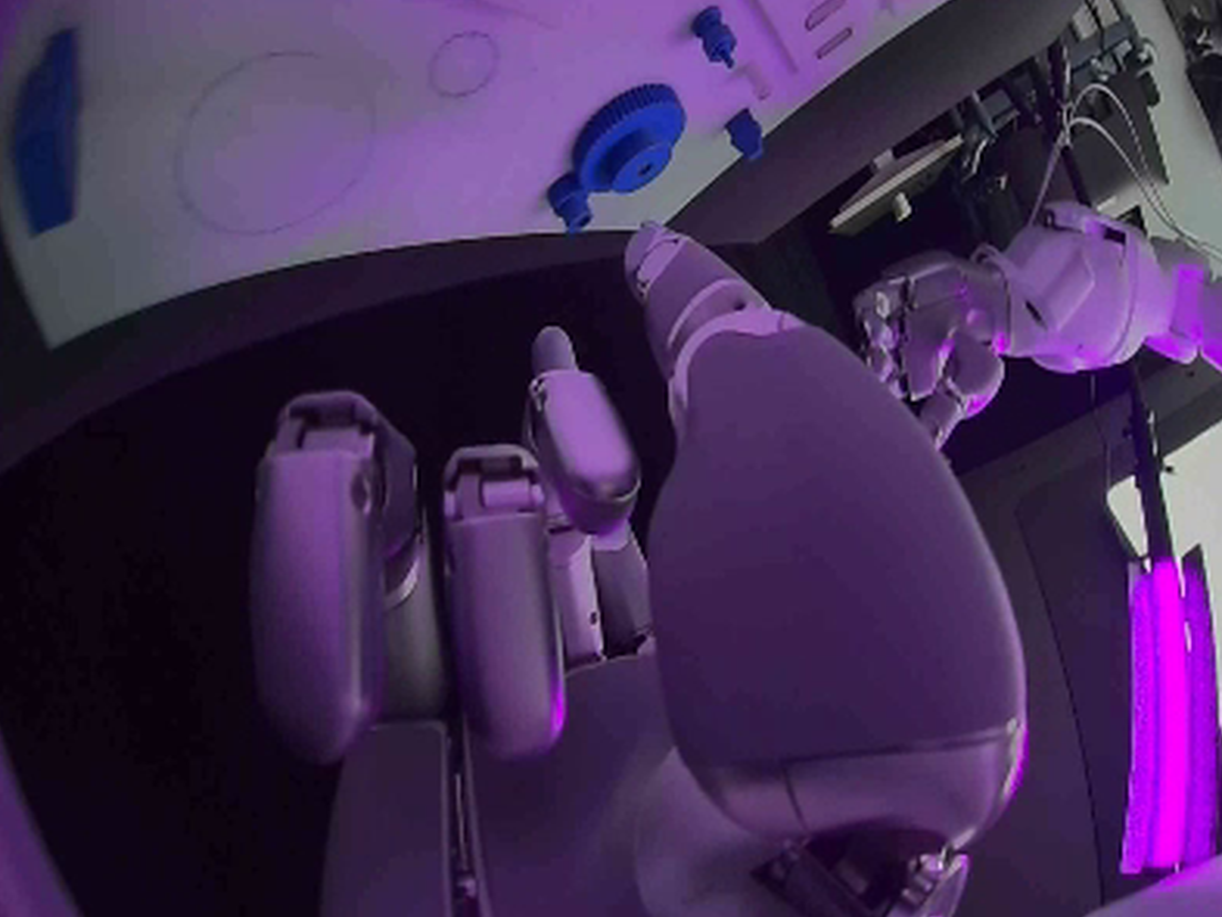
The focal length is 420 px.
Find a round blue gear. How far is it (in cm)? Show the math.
Pixel: (632, 135)
Opposite edges: (579, 181), (679, 102)
Size in pixels = sqrt((679 - 579)^2 + (181 - 102)^2) = 127 px
Actual size ≈ 5.8 cm
Distance = focal length * actual size / size in pixels = 420 * 5.8 / 127 = 19.2 cm
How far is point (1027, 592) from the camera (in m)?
1.44
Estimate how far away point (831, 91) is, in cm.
28.7
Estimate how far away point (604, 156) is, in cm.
18.6
